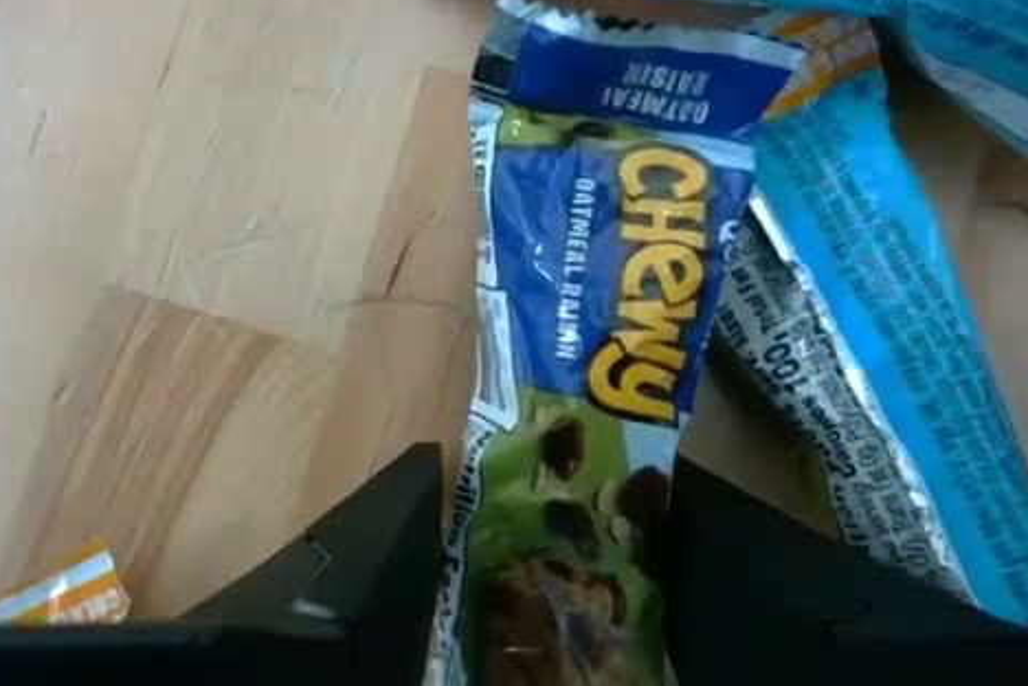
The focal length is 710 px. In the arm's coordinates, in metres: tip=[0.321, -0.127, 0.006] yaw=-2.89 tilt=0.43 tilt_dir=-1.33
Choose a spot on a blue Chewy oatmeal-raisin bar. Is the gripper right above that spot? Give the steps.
Blue Chewy oatmeal-raisin bar: at (611, 324)
Going straight down, the gripper lands at: (539, 473)
Gap right in the picture ≈ 0.006 m
Gap up in the picture ≈ 0.020 m
Picture right, in the arm's axes = (cos(yaw), sin(yaw)) = (cos(-2.89), sin(-2.89)) = (-0.969, -0.249)
Picture up, in the arm's axes = (-sin(yaw), cos(yaw)) = (0.249, -0.969)
Move = gap right * picture right + gap up * picture up = 0.006 * (-0.969, -0.249) + 0.020 * (0.249, -0.969) = (-0.001, -0.021) m
Goal = tip + move = (0.321, -0.127) + (-0.001, -0.021) = (0.320, -0.148) m
Distance to move = sqrt((-0.001)^2 + (-0.021)^2) = 0.021 m
Lined up (within 0.02 m)? 0.021 >= 0.02, so no
